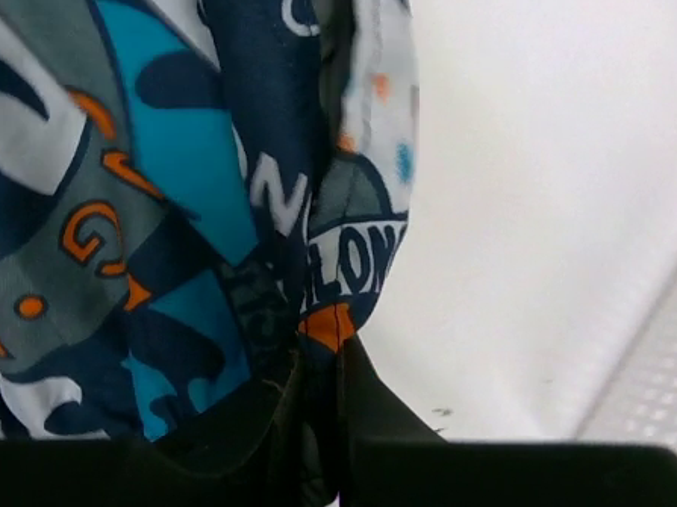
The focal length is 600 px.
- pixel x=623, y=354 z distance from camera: 35.7 centimetres
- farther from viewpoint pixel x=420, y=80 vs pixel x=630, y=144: pixel x=630, y=144
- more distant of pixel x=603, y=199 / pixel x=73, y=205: pixel x=603, y=199
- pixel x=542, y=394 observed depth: 32.9 centimetres
